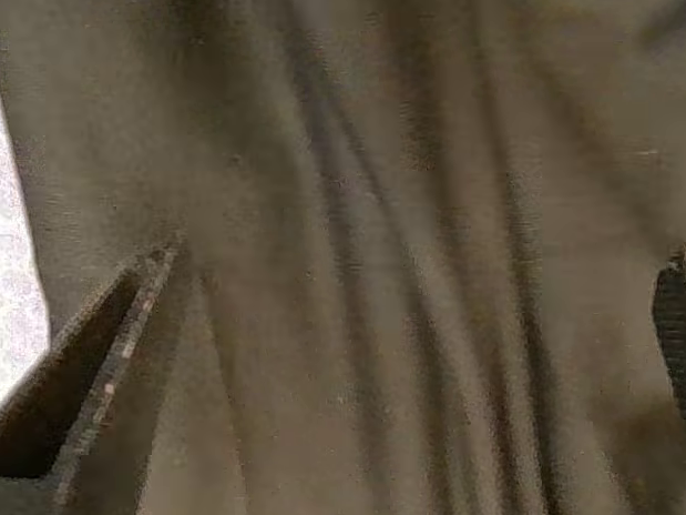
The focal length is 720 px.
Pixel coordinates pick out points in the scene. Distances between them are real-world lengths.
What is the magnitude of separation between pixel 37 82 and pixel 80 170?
0.060 ft

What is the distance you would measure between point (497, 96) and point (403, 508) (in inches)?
3.92

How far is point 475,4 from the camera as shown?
0.460 ft

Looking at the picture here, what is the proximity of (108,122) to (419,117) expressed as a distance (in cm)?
6.3

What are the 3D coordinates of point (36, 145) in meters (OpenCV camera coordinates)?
(-0.062, -0.022, 0.148)

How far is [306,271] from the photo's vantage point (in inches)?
6.08

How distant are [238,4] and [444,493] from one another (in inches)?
4.74

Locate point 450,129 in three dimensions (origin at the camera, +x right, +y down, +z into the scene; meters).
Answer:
(0.022, -0.026, 0.148)

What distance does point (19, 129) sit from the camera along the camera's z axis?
0.479 feet

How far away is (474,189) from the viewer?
0.499 feet

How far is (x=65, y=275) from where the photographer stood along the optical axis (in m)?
0.158

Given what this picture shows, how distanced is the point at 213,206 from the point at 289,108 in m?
0.026

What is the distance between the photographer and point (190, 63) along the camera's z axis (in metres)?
0.144

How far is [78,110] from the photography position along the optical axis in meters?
0.145

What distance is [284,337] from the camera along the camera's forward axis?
16.0cm

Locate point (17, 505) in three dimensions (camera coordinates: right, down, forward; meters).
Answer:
(-0.035, 0.027, 0.077)

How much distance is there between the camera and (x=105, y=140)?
0.148 metres

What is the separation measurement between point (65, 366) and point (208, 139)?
0.066m
